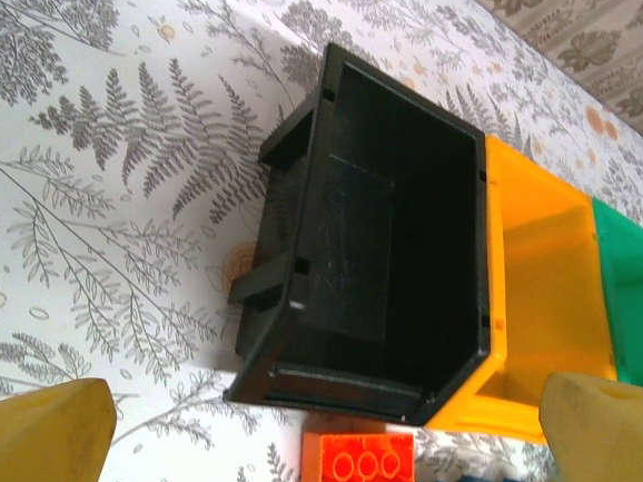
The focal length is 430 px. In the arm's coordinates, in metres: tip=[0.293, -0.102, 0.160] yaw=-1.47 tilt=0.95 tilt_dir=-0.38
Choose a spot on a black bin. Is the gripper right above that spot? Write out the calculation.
Black bin: at (383, 247)
Spot straight below the gripper: (165, 397)
Error right in the image ≈ 0.139 m
Error up in the image ≈ 0.098 m
Image right, in the arm's axes = (cos(yaw), sin(yaw)) = (cos(-1.47), sin(-1.47)) = (0.101, -0.995)
Image up, in the arm's axes = (-sin(yaw), cos(yaw)) = (0.995, 0.101)
Move = error right × image right + error up × image up = 0.139 × (0.101, -0.995) + 0.098 × (0.995, 0.101) = (0.112, -0.128) m
New position = tip + move = (0.293, -0.102) + (0.112, -0.128) = (0.405, -0.230) m
Distance to move = √(0.112² + (-0.128)²) = 0.170 m
Lined up (within 0.02 m)? 0.170 ≥ 0.02, so no
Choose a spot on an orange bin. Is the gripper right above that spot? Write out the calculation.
Orange bin: at (538, 281)
Spot straight below the gripper: (165, 397)
Error right in the image ≈ 0.265 m
Error up in the image ≈ 0.081 m
Image right, in the arm's axes = (cos(yaw), sin(yaw)) = (cos(-1.47), sin(-1.47)) = (0.101, -0.995)
Image up, in the arm's axes = (-sin(yaw), cos(yaw)) = (0.995, 0.101)
Move = error right × image right + error up × image up = 0.265 × (0.101, -0.995) + 0.081 × (0.995, 0.101) = (0.107, -0.255) m
New position = tip + move = (0.293, -0.102) + (0.107, -0.255) = (0.400, -0.357) m
Distance to move = √(0.107² + (-0.255)²) = 0.277 m
Lined up (within 0.02 m)? 0.277 ≥ 0.02, so no
